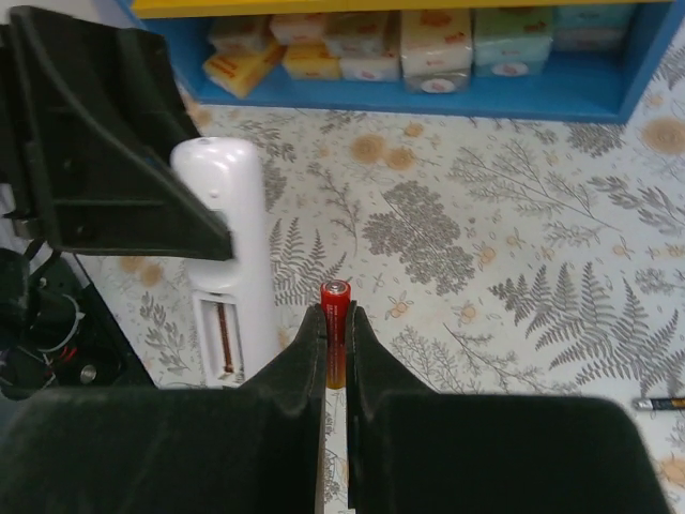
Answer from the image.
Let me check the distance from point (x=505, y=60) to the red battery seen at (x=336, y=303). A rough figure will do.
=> approx. 0.39 m
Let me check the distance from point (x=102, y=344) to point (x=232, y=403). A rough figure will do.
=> approx. 0.50 m
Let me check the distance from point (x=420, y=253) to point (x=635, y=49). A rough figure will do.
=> approx. 0.26 m
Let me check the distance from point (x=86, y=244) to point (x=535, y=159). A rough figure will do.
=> approx. 0.39 m
